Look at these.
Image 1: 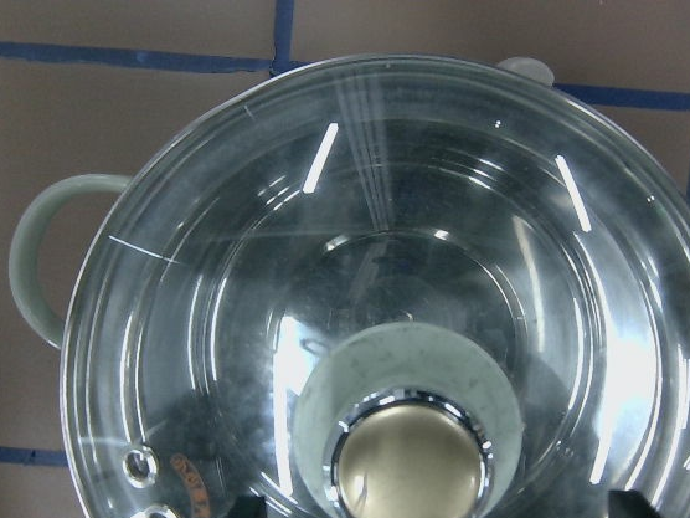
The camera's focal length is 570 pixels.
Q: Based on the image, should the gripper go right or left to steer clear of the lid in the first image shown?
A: left
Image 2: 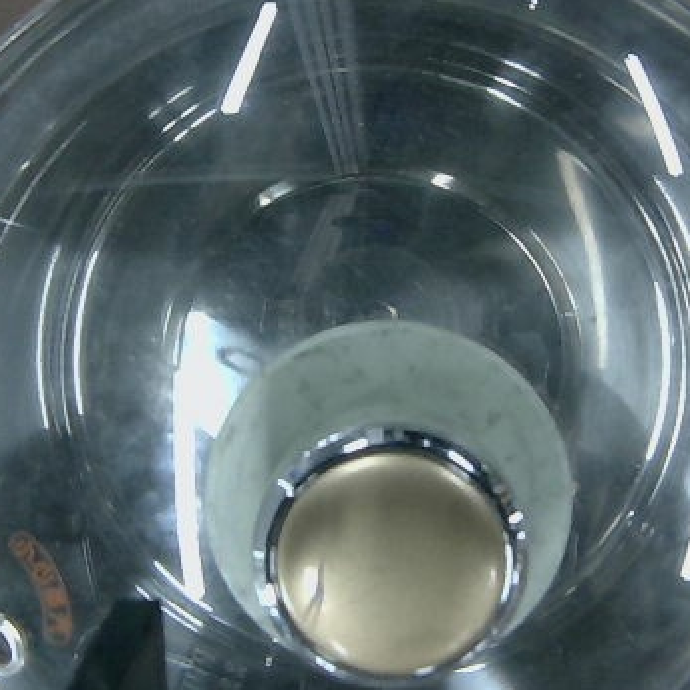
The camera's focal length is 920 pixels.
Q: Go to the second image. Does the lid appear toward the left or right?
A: right
